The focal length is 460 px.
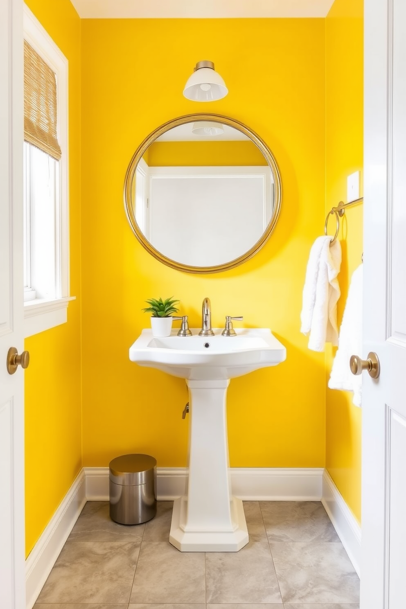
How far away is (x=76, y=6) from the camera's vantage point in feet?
7.18

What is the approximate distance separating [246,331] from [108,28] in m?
1.64

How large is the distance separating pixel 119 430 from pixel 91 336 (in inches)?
20.0

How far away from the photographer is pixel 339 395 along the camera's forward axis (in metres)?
2.12

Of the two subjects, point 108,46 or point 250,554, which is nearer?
point 250,554

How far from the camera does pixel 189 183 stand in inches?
89.4

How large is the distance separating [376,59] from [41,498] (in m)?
1.77

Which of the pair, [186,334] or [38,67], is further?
[186,334]

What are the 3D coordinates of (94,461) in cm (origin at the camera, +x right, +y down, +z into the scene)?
(-56, 81, 238)

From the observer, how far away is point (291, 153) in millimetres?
2307

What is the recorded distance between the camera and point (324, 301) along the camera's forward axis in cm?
196

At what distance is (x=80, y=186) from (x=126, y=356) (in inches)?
34.7

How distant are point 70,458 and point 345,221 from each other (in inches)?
64.8

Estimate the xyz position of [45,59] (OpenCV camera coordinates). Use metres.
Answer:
(-0.64, -1.00, 1.88)

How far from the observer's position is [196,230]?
2.28m

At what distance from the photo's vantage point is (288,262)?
2324 millimetres

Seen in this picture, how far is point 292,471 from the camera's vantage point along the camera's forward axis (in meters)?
2.37

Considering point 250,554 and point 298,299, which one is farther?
point 298,299

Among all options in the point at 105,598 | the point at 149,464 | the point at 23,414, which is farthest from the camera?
the point at 149,464

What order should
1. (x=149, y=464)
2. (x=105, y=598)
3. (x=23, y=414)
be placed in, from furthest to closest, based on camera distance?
(x=149, y=464) → (x=105, y=598) → (x=23, y=414)

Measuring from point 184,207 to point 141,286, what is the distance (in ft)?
1.47

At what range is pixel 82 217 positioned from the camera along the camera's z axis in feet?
7.63

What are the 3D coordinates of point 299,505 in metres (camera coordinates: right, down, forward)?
(0.48, 1.00, 2.30)
